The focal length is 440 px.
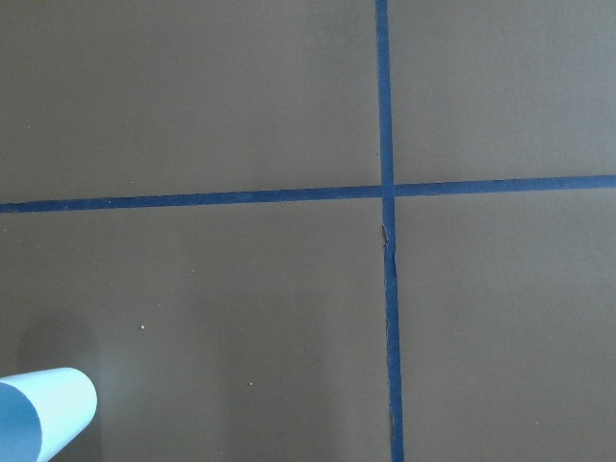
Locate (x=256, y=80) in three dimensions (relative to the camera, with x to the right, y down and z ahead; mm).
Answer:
(-46, -131, 390)

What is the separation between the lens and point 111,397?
15.24 inches

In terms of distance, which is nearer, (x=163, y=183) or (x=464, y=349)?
(x=464, y=349)

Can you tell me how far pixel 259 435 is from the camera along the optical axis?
37.2cm

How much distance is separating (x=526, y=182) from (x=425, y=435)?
0.220 meters

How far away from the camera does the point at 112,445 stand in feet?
1.261

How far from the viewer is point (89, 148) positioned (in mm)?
403

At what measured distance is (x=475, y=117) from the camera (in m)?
0.368

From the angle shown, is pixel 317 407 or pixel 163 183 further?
pixel 163 183

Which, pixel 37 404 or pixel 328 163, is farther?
pixel 328 163

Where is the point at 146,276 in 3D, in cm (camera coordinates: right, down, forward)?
(-14.2, 4.1, 39.0)

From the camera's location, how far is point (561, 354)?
13.80 inches

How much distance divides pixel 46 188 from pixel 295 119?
0.235 meters

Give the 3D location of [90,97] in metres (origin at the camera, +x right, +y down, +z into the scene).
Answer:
(-0.199, -0.120, 0.406)

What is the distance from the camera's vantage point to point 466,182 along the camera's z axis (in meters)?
0.366

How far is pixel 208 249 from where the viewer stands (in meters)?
0.386

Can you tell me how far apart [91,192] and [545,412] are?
0.424 metres

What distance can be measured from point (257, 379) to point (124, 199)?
0.196 meters

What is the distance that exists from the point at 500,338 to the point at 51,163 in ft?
1.373

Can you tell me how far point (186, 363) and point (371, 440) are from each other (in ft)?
0.548

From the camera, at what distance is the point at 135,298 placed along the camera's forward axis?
390 millimetres

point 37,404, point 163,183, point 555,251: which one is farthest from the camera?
point 163,183

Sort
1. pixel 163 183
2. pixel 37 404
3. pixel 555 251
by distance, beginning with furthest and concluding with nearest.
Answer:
pixel 163 183, pixel 555 251, pixel 37 404
